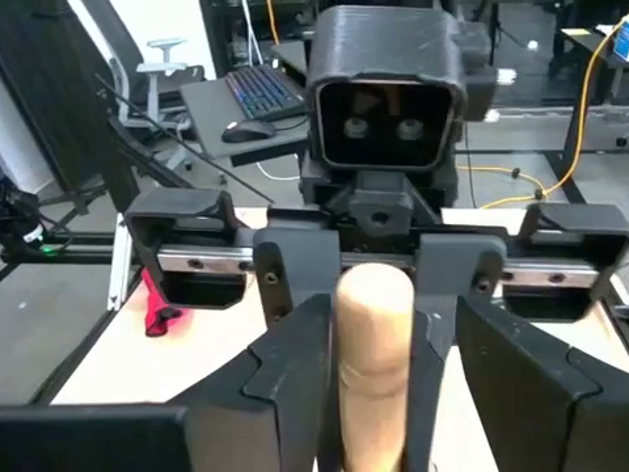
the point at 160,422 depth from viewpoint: 4 cm
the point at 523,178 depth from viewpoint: 248 cm
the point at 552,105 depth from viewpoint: 328 cm
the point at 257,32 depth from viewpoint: 335 cm
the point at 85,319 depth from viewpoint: 195 cm
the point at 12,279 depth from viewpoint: 226 cm
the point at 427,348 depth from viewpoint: 12 cm
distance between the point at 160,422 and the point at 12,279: 267 cm
